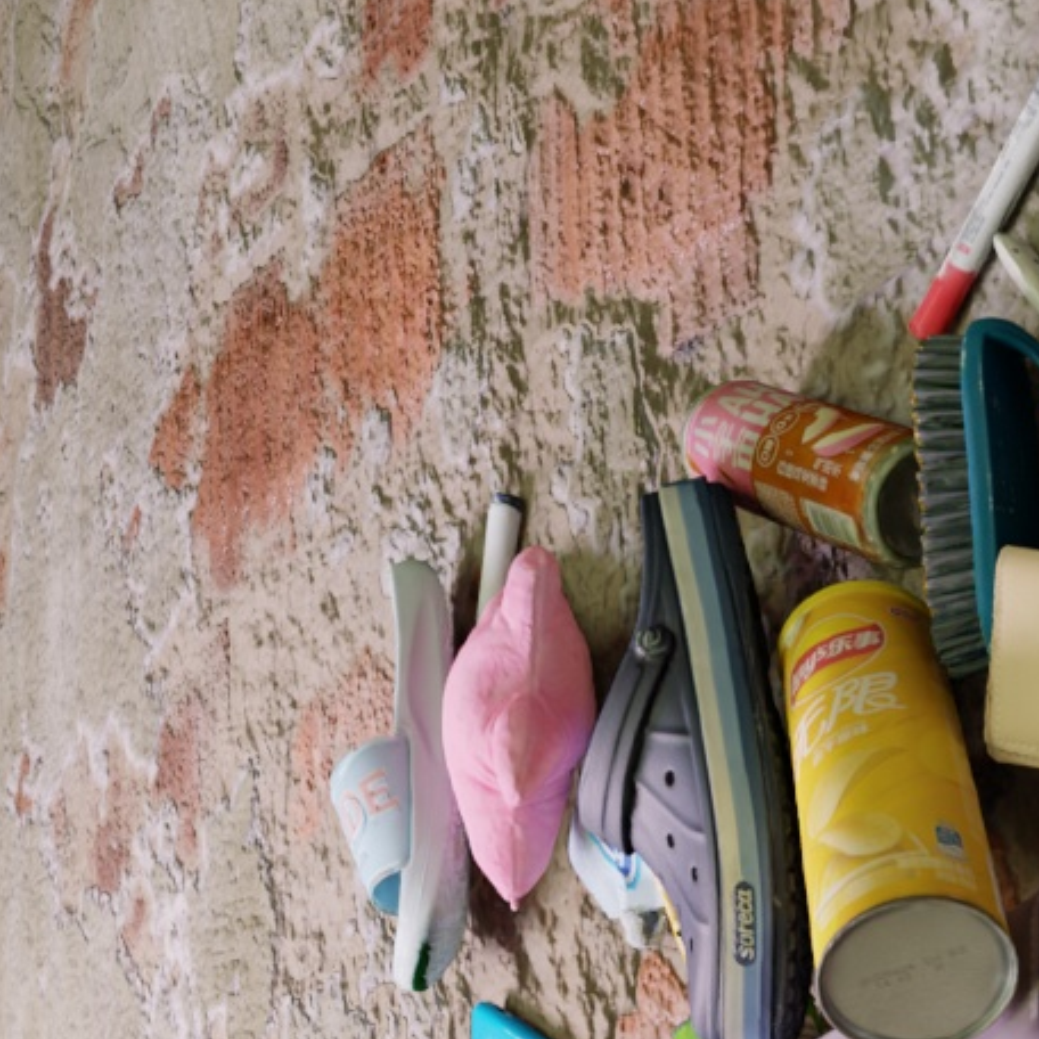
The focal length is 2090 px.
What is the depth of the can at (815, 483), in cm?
90.7
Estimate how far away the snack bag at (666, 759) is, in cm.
101.8
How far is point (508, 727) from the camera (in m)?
1.04
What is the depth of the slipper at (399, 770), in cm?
116.4
